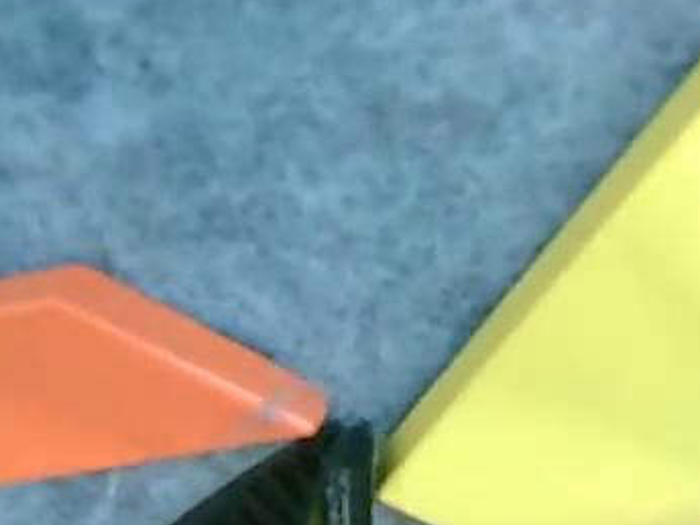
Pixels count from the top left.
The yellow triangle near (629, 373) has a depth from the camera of 9.8 centimeters.
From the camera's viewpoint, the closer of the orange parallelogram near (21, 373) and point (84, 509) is the orange parallelogram near (21, 373).
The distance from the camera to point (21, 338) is 10.6 centimeters.
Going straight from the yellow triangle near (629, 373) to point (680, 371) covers 0.5 centimeters.
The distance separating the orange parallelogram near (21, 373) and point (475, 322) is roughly 5.3 centimeters.
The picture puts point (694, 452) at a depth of 10.2 centimeters.
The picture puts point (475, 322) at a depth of 10.9 centimeters.
